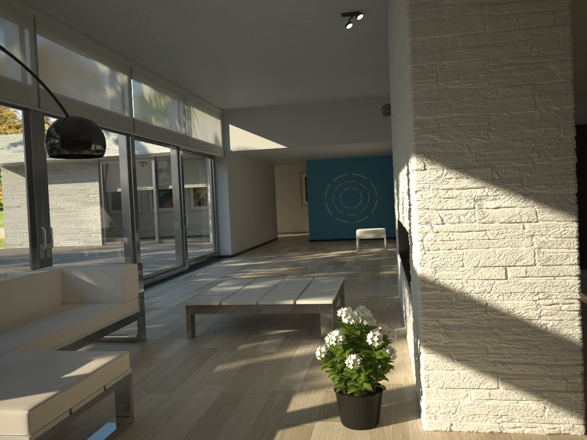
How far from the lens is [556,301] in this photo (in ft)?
7.39

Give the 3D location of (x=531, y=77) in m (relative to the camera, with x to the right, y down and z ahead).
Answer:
(1.05, -0.60, 2.25)

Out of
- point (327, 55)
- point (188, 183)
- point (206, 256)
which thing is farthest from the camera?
point (206, 256)

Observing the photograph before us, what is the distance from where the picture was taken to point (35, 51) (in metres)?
4.86

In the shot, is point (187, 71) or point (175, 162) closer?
point (187, 71)

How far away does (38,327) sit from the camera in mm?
3221

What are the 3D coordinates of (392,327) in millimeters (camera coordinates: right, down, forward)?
(838, 961, 4283)

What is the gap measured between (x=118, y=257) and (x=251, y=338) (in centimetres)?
287

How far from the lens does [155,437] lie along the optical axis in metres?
2.42

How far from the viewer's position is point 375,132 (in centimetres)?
996

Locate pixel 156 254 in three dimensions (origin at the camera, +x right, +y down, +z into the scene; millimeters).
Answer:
(-2038, 612, 7546)

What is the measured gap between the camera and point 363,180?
13422 millimetres

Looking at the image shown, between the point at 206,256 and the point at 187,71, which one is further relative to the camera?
the point at 206,256

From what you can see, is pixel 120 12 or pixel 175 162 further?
pixel 175 162

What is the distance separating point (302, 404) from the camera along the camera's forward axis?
2.74 m

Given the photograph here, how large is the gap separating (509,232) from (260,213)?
11.1m

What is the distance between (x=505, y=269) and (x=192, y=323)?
2.75m

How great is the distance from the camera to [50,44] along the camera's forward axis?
505 cm

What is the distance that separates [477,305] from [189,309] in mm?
2568

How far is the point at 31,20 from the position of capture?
4.78 meters

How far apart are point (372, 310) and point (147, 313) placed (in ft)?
7.65

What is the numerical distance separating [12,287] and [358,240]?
27.2ft

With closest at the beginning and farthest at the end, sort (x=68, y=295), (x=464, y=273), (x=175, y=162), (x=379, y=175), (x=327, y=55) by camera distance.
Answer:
(x=464, y=273) < (x=68, y=295) < (x=327, y=55) < (x=175, y=162) < (x=379, y=175)
